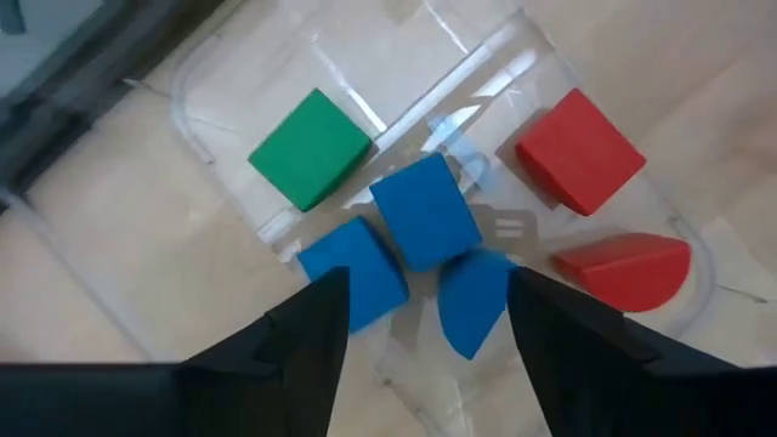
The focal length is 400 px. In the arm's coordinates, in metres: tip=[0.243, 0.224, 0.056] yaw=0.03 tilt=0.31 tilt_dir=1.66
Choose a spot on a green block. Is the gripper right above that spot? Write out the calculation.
Green block: pixel (311, 152)
Spot straight below the gripper: (420, 269)
Error right in the image ≈ -0.043 m
Error up in the image ≈ 0.044 m
Image right, in the arm's axes = (cos(yaw), sin(yaw)) = (cos(0.03), sin(0.03)) = (1.000, 0.030)
Image up, in the arm's axes = (-sin(yaw), cos(yaw)) = (-0.030, 1.000)
Move = error right × image right + error up × image up = -0.043 × (1.000, 0.030) + 0.044 × (-0.030, 1.000) = (-0.044, 0.043) m
Target = tip + move = (0.243, 0.224) + (-0.044, 0.043) = (0.199, 0.267) m
Length of the move = √((-0.044)² + 0.043²) = 0.062 m
Lined up (within 0.02 m)? 0.062 ≥ 0.02, so no
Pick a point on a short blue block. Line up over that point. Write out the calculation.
Short blue block: pixel (476, 274)
Spot straight below the gripper: (420, 269)
Error right in the image ≈ 0.019 m
Error up in the image ≈ -0.001 m
Image right, in the arm's axes = (cos(yaw), sin(yaw)) = (cos(0.03), sin(0.03)) = (1.000, 0.030)
Image up, in the arm's axes = (-sin(yaw), cos(yaw)) = (-0.030, 1.000)
Move = error right × image right + error up × image up = 0.019 × (1.000, 0.030) + (-0.001) × (-0.030, 1.000) = (0.019, 0.000) m
Target = tip + move = (0.243, 0.224) + (0.019, 0.000) = (0.262, 0.224) m
Length of the move = √(0.019² + 0.000²) = 0.019 m
Lined up before the move (within 0.02 m)? 0.019 < 0.02, so yes
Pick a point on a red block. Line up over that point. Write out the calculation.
Red block: pixel (578, 157)
Spot straight below the gripper: (420, 269)
Error right in the image ≈ 0.059 m
Error up in the image ≈ 0.042 m
Image right, in the arm's axes = (cos(yaw), sin(yaw)) = (cos(0.03), sin(0.03)) = (1.000, 0.030)
Image up, in the arm's axes = (-sin(yaw), cos(yaw)) = (-0.030, 1.000)
Move = error right × image right + error up × image up = 0.059 × (1.000, 0.030) + 0.042 × (-0.030, 1.000) = (0.058, 0.044) m
Target = tip + move = (0.243, 0.224) + (0.058, 0.044) = (0.301, 0.268) m
Length of the move = √(0.058² + 0.044²) = 0.073 m
Lined up before the move (within 0.02 m)? 0.073 ≥ 0.02, so no
